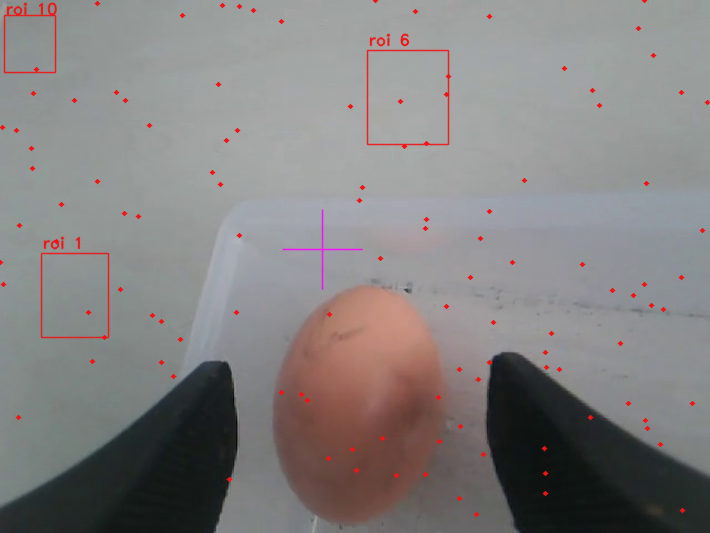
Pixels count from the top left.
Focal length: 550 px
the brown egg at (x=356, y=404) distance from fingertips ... 2 millimetres
